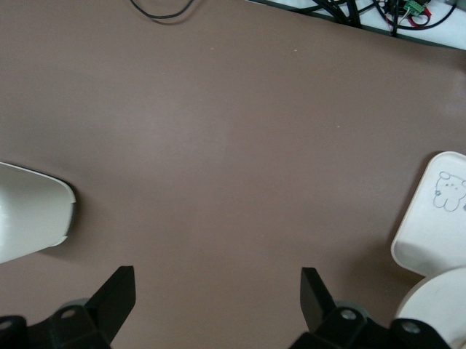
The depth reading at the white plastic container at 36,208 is 465 mm.
